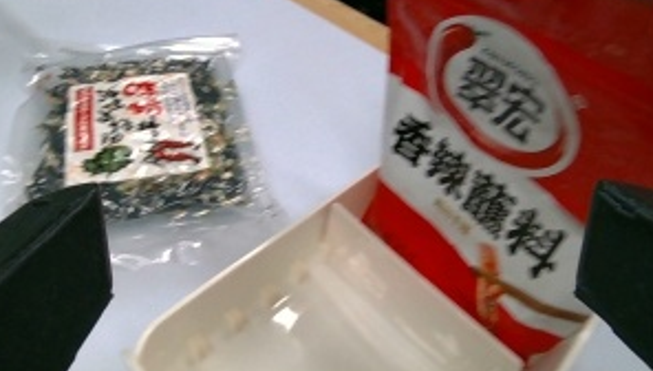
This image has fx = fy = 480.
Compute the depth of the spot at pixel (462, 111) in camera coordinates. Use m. 0.230m.
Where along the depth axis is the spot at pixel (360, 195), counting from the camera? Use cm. 31.7cm.
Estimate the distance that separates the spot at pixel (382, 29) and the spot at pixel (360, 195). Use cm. 30.4cm.
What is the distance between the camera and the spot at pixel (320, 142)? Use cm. 40.4cm.
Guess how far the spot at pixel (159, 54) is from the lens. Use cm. 43.4cm.
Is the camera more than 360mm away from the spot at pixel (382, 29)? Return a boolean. True
